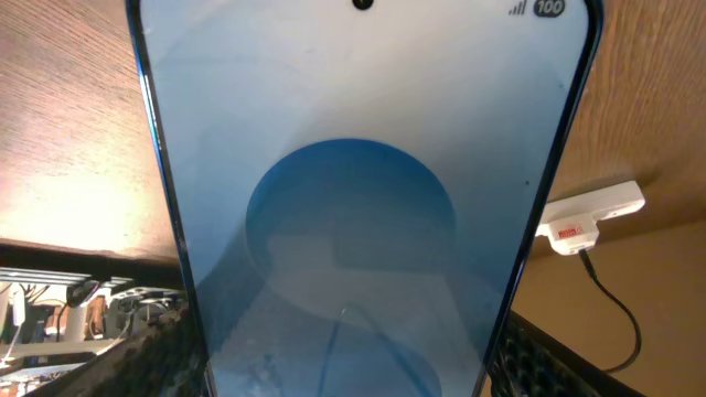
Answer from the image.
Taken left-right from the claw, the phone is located 2 mm right.
